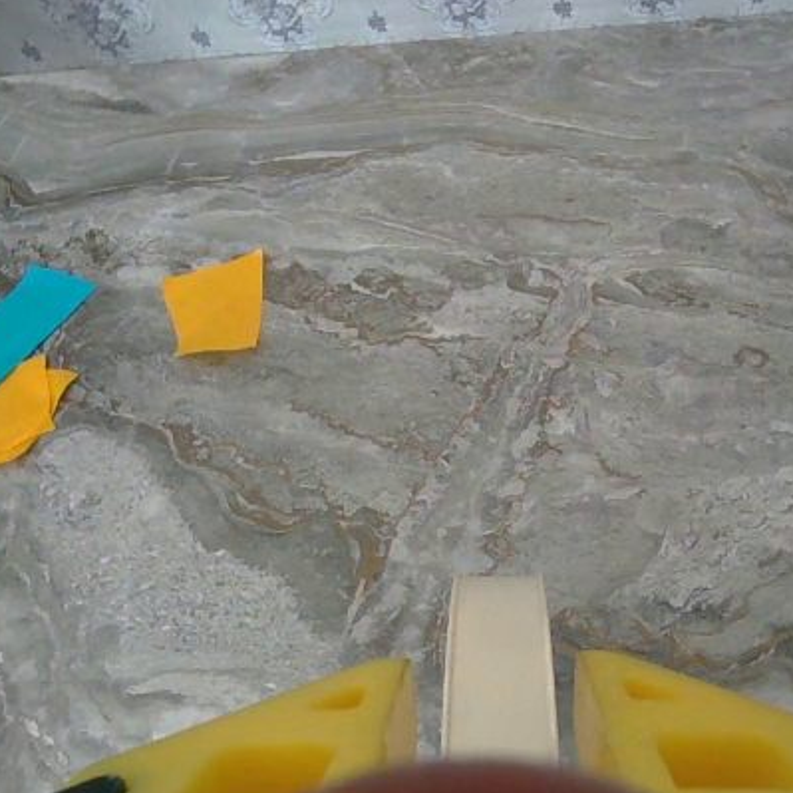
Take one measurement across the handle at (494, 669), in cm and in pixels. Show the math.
Actual size ≈ 1.3 cm
Opposite edges: (446, 669), (553, 669)
Size in pixels = 553 − 446 = 107 px
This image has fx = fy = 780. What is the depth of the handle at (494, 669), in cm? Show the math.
Distance = focal length × actual size ÷ size in pixels = 780 × 1.3 ÷ 107 = 9.5 cm
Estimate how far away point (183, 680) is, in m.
0.274
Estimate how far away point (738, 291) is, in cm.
35.2
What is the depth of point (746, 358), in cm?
33.0
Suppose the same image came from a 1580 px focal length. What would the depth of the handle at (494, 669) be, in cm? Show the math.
Distance = focal length × actual size ÷ size in pixels = 1580 × 1.3 ÷ 107 = 19.2 cm
